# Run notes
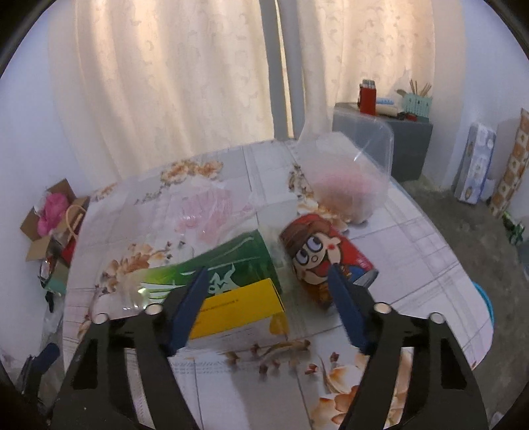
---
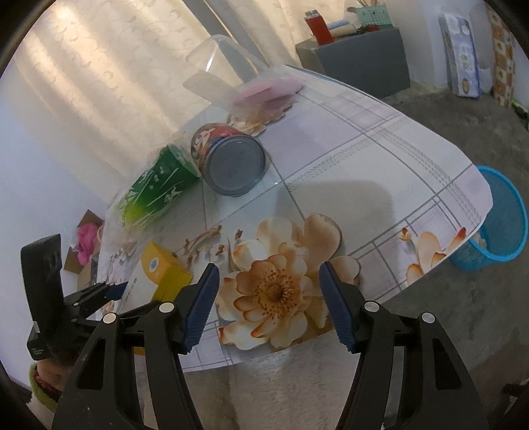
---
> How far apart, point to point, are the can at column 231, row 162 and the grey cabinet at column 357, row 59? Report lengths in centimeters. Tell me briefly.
About 94.5cm apart.
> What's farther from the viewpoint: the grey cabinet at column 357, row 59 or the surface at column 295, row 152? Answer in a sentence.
That would be the grey cabinet at column 357, row 59.
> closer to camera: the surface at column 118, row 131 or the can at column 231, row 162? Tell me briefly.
The can at column 231, row 162, it seems.
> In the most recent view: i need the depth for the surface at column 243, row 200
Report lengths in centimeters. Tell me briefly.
20.2cm, roughly.
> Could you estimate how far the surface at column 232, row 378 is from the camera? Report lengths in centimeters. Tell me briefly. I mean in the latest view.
Maybe 11.3cm.
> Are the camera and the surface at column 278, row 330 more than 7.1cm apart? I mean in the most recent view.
Yep.
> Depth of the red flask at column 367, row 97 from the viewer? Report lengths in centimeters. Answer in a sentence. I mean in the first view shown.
I'd estimate 72.6cm.
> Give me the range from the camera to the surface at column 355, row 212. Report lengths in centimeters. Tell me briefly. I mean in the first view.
Roughly 25.4cm from the viewpoint.
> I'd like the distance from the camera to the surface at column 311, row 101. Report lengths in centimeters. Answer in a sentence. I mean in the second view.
The surface at column 311, row 101 sits about 24.9cm away.
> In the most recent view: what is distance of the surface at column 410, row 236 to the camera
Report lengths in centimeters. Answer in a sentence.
The depth is 10.7cm.
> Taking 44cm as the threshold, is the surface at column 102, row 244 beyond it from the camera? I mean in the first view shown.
Nope.
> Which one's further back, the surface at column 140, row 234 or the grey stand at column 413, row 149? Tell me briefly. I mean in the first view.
Looks like the grey stand at column 413, row 149.
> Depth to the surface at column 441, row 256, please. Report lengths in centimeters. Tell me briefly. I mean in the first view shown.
Somewhere near 19.1cm.
